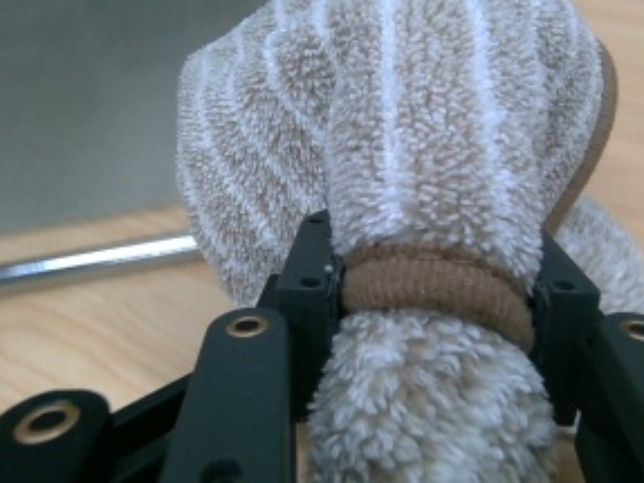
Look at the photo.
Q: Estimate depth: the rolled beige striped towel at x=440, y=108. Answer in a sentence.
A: The camera is separated from the rolled beige striped towel at x=440, y=108 by 86 mm.
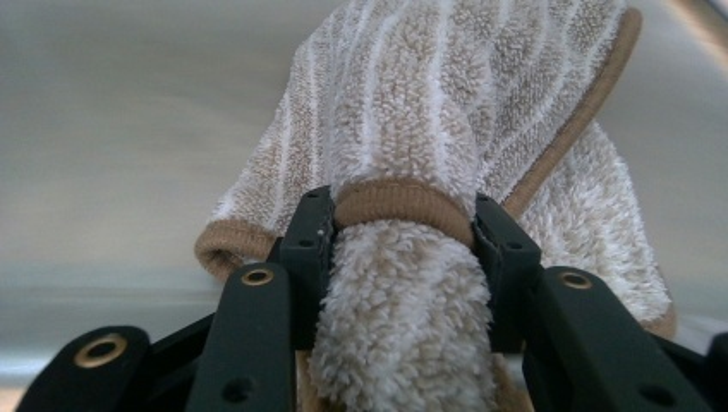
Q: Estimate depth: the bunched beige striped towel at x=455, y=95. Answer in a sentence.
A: The camera is separated from the bunched beige striped towel at x=455, y=95 by 102 mm.
